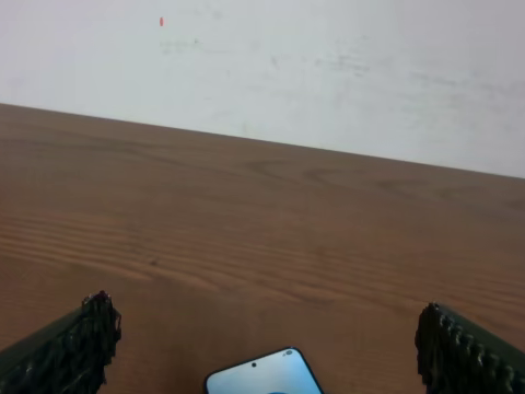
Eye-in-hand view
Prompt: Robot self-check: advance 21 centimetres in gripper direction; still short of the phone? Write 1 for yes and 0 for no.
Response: 0

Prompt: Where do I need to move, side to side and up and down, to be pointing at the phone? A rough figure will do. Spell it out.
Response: one centimetre right, fifteen centimetres down

